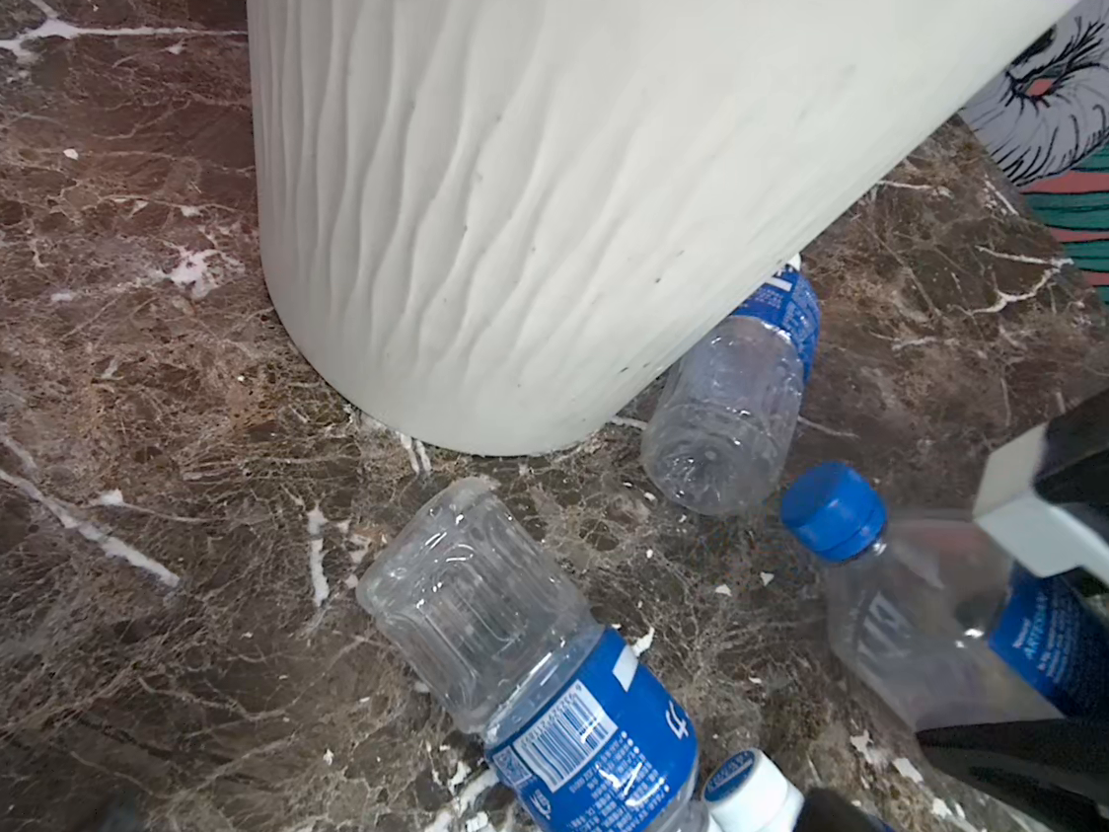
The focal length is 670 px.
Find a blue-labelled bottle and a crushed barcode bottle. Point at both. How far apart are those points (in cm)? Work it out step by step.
Blue-labelled bottle: at (972, 642), depth ≈ 22.5 cm
Crushed barcode bottle: at (538, 678), depth ≈ 22.0 cm
Offset across the image ≈ 14.8 cm
Depth offset = 22.5 - 22.0 = 0.5 cm
Distance = √(offset across the image² + depth offset²) = √(14.8² + 0.5²) = 14.8 cm
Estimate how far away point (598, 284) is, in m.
0.203
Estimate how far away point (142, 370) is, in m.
0.288
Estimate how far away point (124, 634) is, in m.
0.243
